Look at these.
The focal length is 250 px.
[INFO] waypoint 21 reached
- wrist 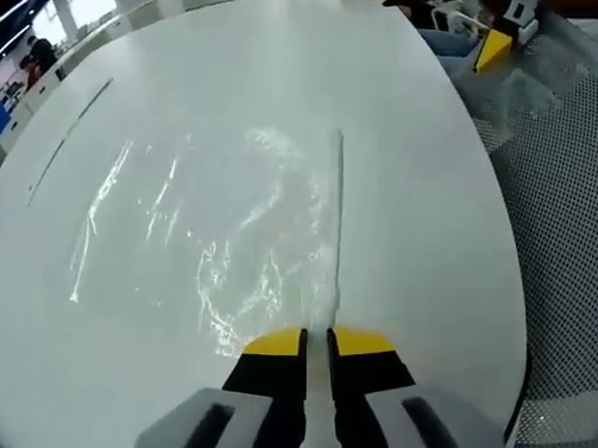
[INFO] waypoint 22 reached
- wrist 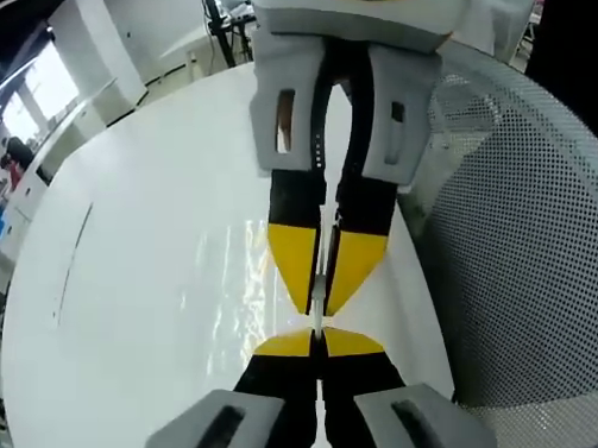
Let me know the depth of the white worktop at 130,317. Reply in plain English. About 25.4cm from the camera.
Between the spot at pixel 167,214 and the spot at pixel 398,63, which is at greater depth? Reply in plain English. The spot at pixel 167,214, it's more distant.
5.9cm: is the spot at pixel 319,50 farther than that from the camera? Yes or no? Yes
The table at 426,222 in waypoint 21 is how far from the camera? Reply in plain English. Looks like 15.3cm.
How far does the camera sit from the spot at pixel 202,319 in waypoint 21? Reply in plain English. It's roughly 13.8cm from the lens.
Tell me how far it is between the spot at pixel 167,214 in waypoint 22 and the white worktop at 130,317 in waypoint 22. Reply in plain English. Roughly 16.0cm.
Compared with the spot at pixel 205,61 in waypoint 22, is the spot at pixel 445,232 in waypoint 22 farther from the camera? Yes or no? No
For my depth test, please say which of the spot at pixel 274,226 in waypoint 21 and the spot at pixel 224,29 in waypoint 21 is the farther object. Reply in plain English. Looks like the spot at pixel 224,29 in waypoint 21.
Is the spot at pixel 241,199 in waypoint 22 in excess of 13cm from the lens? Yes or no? Yes
